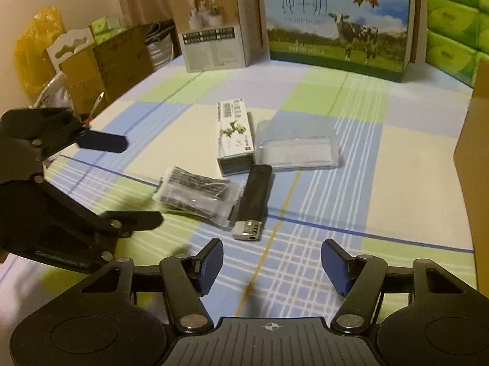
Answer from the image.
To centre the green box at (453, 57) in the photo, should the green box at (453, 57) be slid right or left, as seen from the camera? Left
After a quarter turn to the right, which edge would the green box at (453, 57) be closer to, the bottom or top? Bottom
